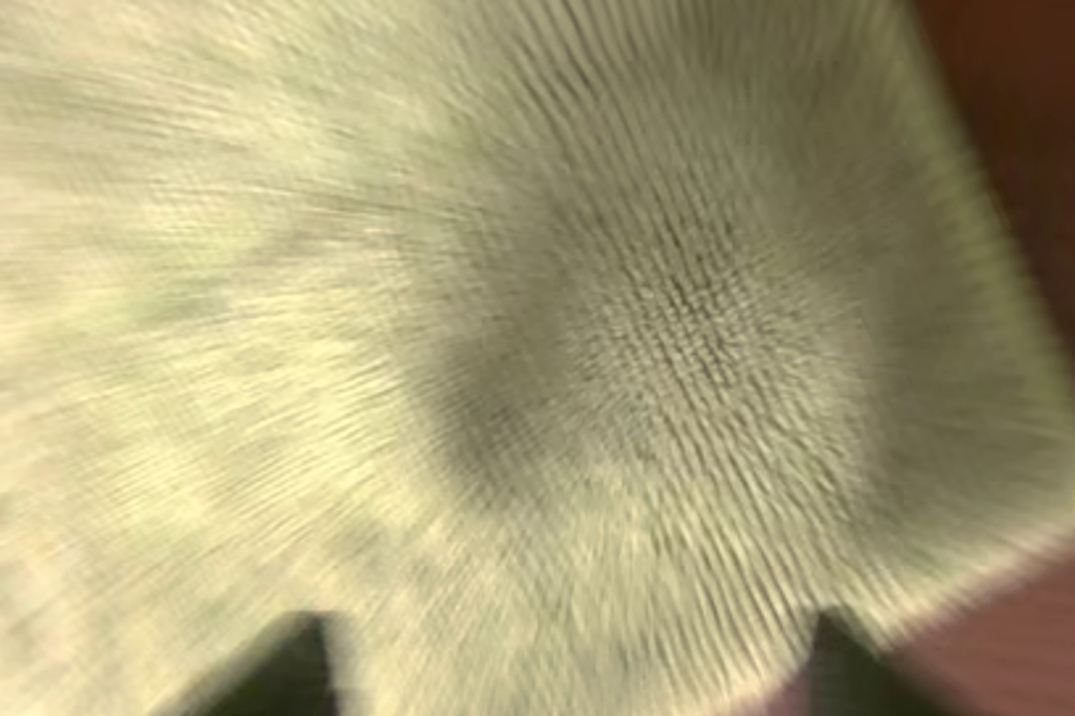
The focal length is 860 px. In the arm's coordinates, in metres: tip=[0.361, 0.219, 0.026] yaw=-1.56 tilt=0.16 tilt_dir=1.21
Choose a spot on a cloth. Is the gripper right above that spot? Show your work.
Cloth: pixel (370, 256)
Going straight down, the gripper lands at: (598, 492)
Offset right in the picture ~ -0.034 m
Offset up in the picture ~ 0.036 m
Picture right, in the arm's axes = (cos(yaw), sin(yaw)) = (cos(-1.56), sin(-1.56)) = (0.011, -1.000)
Picture up, in the arm's axes = (-sin(yaw), cos(yaw)) = (1.000, 0.011)
Move = offset right * picture right + offset up * picture up = -0.034 * (0.011, -1.000) + 0.036 * (1.000, 0.011) = (0.036, 0.034) m
Goal = tip + move = (0.361, 0.219) + (0.036, 0.034) = (0.397, 0.253) m
Length of the move = sqrt(0.036**2 + 0.034**2) = 0.050 m
Lined up (within 0.02 m)? 0.050 >= 0.02, so no
